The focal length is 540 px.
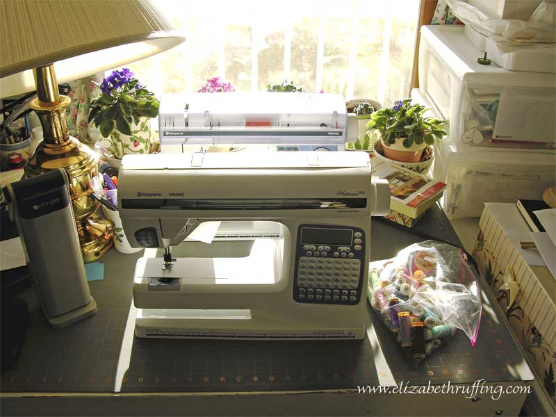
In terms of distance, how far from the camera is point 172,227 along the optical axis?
90 centimetres

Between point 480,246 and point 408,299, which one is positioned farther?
point 480,246

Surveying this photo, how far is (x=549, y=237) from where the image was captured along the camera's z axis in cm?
108

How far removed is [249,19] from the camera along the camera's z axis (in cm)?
174

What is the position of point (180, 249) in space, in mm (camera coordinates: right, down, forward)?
(-196, 83, 1088)

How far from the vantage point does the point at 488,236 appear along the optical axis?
1.22 metres

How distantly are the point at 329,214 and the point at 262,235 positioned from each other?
9.0 inches

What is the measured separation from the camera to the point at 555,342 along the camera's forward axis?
962 millimetres

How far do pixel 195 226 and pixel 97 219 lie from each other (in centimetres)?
40

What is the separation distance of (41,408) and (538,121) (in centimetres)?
120

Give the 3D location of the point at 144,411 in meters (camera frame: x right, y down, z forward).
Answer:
(-0.23, 0.34, 0.92)

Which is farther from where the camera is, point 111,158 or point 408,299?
point 111,158

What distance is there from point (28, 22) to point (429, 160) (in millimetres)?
1008

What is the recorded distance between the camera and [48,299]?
0.97 metres

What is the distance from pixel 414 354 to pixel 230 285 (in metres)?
0.34

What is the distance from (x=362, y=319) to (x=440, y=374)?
16cm

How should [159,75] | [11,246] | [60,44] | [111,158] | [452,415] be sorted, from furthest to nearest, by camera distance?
[159,75], [111,158], [11,246], [452,415], [60,44]

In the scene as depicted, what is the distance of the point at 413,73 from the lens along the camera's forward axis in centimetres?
182

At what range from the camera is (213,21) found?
173 centimetres

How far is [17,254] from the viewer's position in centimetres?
111

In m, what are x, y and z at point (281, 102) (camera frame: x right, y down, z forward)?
(0.01, -0.25, 1.26)

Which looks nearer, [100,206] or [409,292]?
[409,292]

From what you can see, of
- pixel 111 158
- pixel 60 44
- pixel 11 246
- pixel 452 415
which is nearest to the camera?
pixel 60 44
